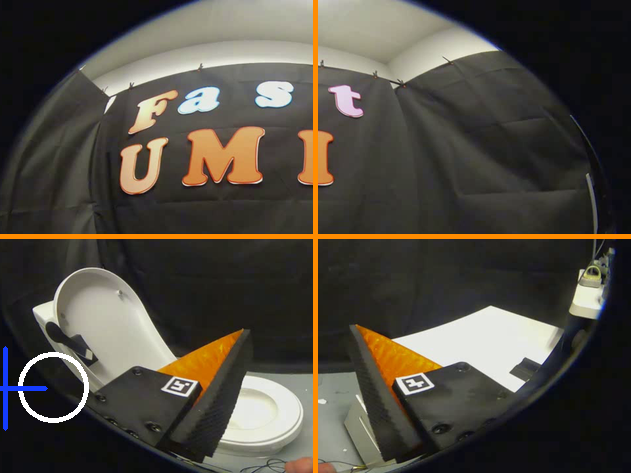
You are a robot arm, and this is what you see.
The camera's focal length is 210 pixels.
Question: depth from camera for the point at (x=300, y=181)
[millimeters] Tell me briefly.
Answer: Its depth is about 1024 mm.

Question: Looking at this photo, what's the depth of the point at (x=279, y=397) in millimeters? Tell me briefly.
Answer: About 445 mm.

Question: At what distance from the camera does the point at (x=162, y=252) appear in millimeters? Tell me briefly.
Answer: Close to 951 mm.

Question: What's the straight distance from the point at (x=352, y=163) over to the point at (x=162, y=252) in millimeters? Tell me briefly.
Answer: ~1188 mm

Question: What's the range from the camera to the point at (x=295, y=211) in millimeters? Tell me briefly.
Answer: Close to 1038 mm.

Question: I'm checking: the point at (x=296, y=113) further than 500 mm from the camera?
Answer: yes

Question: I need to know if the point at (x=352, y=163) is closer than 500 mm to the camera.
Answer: no

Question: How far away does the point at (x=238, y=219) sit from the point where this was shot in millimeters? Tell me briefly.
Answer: It's about 995 mm away.

